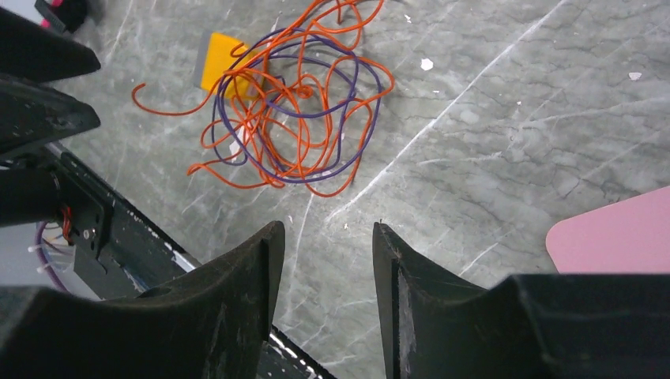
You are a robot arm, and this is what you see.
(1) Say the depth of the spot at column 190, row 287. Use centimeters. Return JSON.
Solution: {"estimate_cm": 7.6}
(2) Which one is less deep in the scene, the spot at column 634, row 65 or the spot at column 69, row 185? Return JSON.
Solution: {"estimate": "spot at column 634, row 65"}
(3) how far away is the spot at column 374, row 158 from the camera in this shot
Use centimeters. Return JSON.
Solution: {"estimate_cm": 22.1}
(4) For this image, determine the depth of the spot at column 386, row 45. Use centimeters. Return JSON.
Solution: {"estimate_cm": 21.0}
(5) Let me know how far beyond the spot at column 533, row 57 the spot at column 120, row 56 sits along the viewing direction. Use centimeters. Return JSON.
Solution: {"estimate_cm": 16.1}
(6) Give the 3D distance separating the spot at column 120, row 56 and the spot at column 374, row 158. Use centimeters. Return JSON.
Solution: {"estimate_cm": 28.8}
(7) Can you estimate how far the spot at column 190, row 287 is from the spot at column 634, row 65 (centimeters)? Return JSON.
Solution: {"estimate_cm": 20.3}
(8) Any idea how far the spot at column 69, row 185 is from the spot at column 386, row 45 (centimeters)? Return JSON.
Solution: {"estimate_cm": 38.8}
